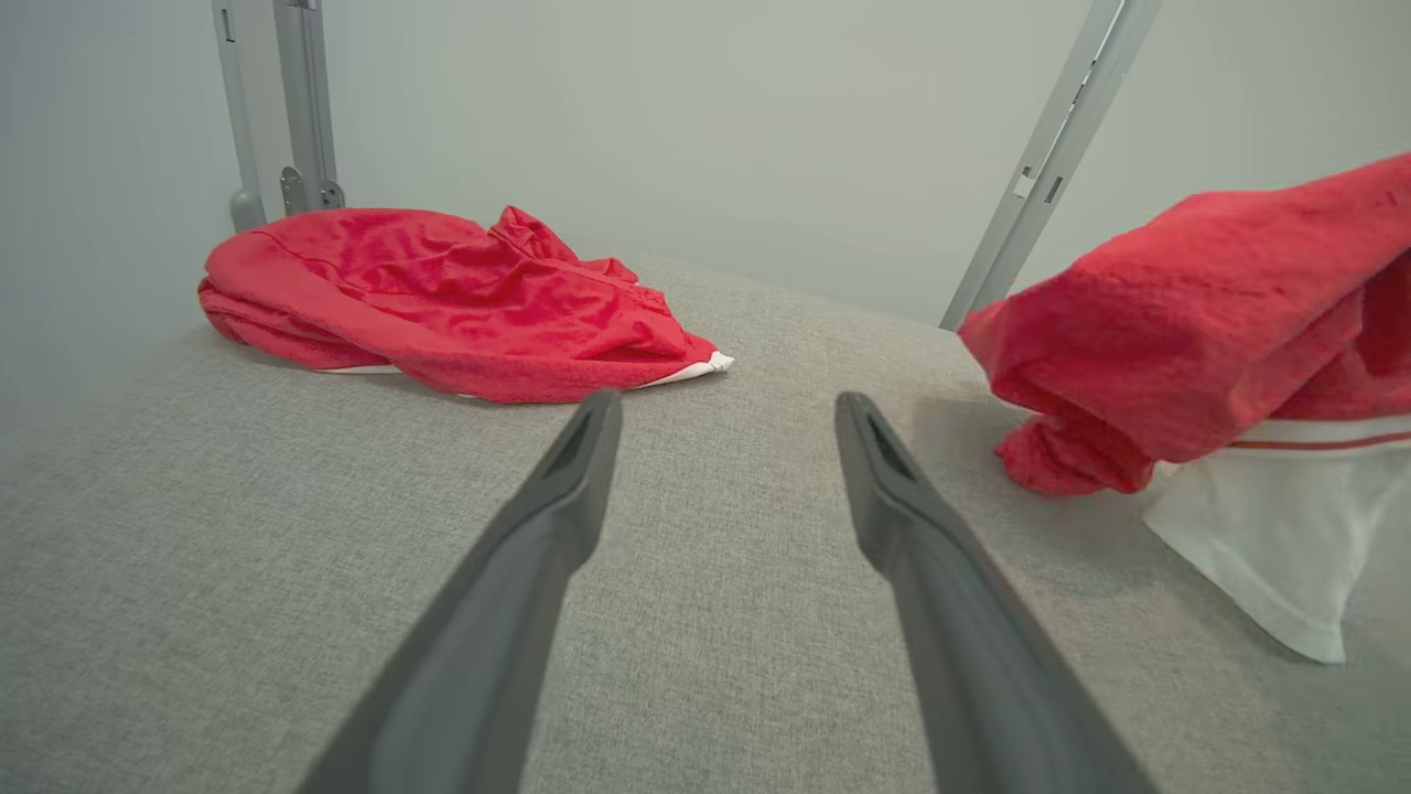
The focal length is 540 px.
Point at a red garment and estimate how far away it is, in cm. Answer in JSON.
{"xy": [1227, 321], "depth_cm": 18.7}
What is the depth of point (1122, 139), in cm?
66.8
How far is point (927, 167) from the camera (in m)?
0.71
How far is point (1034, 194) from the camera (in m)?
0.72
